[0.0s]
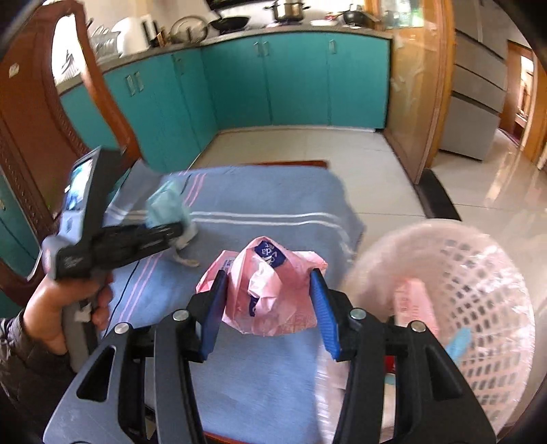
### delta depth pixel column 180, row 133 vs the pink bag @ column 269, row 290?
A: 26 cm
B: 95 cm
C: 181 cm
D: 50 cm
B

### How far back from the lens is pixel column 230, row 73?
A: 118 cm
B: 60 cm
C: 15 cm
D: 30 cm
A

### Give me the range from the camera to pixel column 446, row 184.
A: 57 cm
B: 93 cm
B

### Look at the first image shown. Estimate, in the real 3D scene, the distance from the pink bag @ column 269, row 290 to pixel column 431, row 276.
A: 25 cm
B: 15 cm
A

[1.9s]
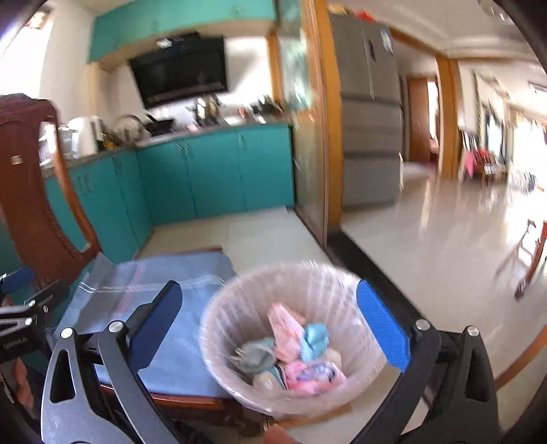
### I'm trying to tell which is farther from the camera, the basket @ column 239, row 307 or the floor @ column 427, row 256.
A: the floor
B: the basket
A

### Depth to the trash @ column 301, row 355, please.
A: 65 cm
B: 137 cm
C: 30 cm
C

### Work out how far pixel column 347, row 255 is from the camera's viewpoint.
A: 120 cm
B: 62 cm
A

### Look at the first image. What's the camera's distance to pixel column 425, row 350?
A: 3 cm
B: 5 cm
B

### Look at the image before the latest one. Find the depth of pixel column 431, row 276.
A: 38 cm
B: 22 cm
B

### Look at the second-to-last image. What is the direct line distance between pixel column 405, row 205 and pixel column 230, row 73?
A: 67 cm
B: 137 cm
B

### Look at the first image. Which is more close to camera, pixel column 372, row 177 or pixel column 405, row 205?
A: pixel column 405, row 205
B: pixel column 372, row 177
A

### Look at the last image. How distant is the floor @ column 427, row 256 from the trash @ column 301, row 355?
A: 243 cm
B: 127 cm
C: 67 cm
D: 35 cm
B

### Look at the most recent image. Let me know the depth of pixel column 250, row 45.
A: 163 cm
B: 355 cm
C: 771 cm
A

